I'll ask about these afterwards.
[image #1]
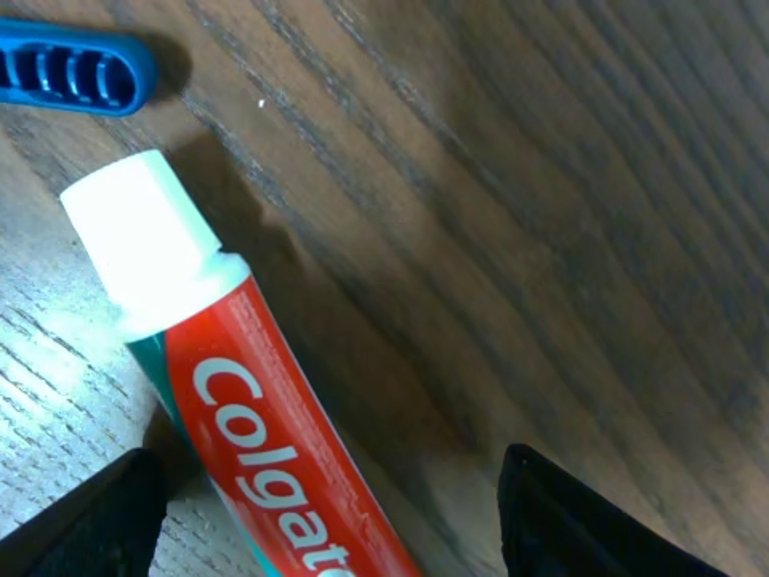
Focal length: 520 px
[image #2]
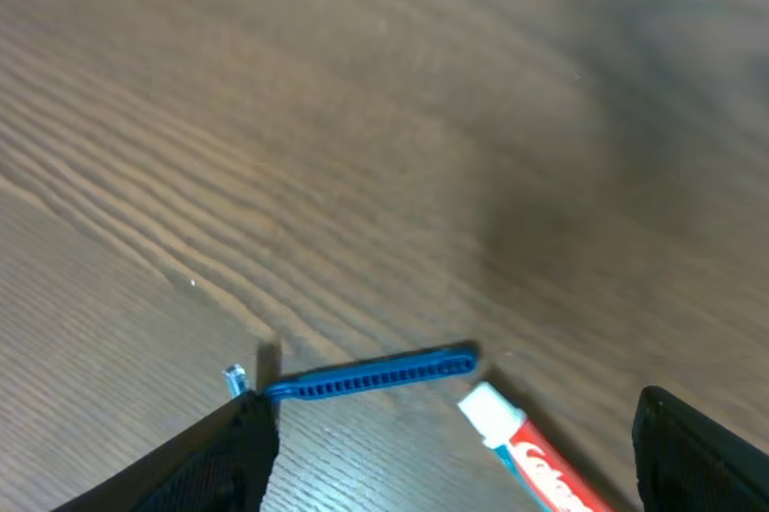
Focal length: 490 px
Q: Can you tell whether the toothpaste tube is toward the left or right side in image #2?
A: right
